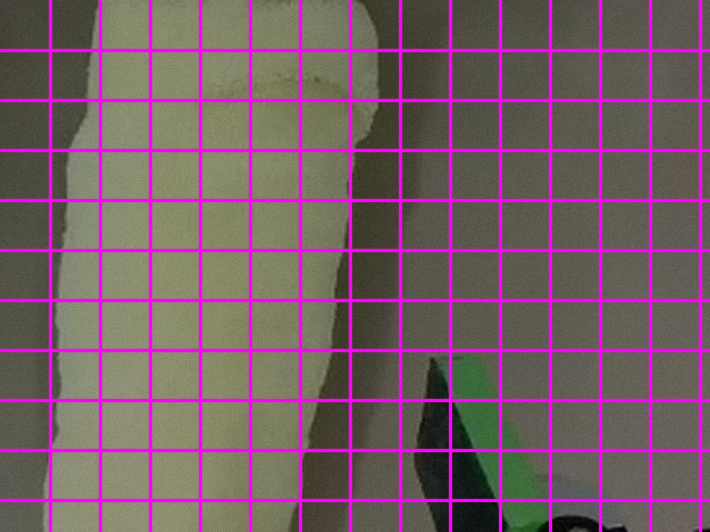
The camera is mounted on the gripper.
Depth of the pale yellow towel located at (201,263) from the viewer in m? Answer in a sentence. I'd estimate 0.230 metres.
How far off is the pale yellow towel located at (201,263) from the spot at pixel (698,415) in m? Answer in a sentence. I'd say 0.163 metres.
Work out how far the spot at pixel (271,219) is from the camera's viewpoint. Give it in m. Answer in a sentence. The spot at pixel (271,219) sits about 0.230 metres away.
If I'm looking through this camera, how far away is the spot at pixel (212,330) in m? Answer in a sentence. The depth is 0.238 metres.
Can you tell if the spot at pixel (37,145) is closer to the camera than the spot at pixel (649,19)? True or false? false
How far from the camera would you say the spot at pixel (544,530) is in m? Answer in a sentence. It's 0.110 metres away.
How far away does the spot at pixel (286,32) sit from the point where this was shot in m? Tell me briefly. Close to 0.214 metres.
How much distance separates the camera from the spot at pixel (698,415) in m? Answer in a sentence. It's about 0.281 metres away.
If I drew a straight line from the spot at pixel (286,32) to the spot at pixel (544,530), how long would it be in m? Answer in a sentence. That's roughly 0.141 metres.
